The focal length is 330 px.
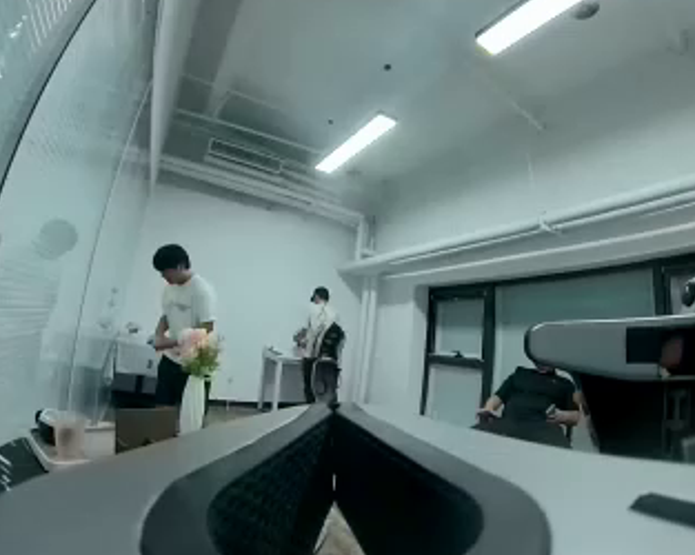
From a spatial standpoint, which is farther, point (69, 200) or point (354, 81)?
point (354, 81)

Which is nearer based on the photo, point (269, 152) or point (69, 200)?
point (69, 200)

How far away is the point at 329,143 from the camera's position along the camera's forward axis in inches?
159.35

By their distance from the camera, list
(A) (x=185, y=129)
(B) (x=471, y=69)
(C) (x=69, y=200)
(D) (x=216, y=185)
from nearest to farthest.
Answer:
(C) (x=69, y=200), (B) (x=471, y=69), (A) (x=185, y=129), (D) (x=216, y=185)

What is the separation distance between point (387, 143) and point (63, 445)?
4.049 metres

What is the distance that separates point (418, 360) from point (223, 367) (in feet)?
8.094

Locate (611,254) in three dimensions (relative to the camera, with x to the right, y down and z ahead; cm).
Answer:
(204.9, -14.3, 223.5)

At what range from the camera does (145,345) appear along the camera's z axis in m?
3.213

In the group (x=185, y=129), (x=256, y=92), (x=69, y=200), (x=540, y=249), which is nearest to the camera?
(x=69, y=200)

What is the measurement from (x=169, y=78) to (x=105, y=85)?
5.267 feet

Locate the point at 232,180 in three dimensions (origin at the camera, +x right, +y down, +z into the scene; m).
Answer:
(-1.419, -1.179, 3.862)

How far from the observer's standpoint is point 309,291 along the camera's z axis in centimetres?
470.4

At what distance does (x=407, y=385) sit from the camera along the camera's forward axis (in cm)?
412.1

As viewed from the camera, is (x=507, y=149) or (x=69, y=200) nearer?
(x=69, y=200)

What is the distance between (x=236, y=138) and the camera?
386.3 centimetres

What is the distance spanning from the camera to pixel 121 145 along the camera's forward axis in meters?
1.440

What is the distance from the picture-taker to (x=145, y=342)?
3.342 meters

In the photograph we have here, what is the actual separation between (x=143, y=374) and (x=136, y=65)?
3063 mm

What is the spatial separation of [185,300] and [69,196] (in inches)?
55.29

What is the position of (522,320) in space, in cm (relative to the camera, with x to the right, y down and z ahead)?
(182.3, 47.2, 329.7)

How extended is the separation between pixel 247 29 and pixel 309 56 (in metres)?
0.604

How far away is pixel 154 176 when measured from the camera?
3.387 metres

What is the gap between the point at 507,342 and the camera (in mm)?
3418
